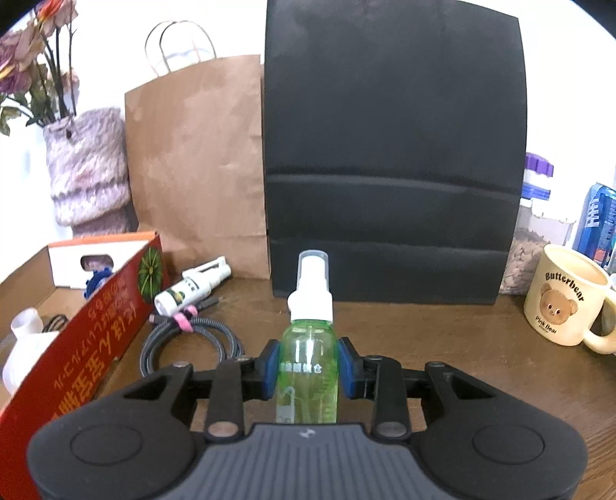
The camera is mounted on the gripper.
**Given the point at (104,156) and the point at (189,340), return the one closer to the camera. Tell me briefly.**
The point at (189,340), it seems.

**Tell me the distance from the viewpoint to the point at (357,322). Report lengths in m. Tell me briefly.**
Looks like 0.274m.

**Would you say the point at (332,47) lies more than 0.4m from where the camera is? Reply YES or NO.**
NO

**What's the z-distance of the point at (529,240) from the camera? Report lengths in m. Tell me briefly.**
Depth: 0.261m.

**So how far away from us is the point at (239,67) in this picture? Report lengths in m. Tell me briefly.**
The depth is 0.255m.

